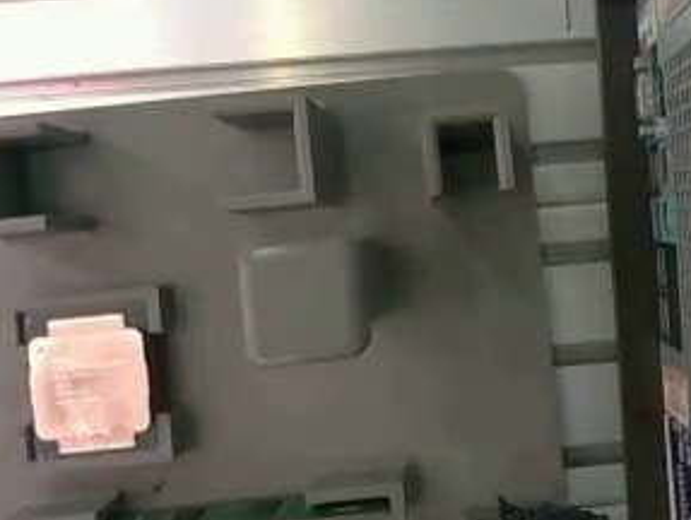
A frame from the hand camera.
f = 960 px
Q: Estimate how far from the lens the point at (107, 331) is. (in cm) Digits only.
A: 37.1
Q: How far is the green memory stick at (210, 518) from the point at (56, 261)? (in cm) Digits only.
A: 11.4
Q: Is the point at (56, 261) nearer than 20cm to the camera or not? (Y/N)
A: N
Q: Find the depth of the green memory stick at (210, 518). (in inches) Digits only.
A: 14.5
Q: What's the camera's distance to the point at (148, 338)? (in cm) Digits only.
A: 37.1
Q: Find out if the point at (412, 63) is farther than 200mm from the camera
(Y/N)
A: Y
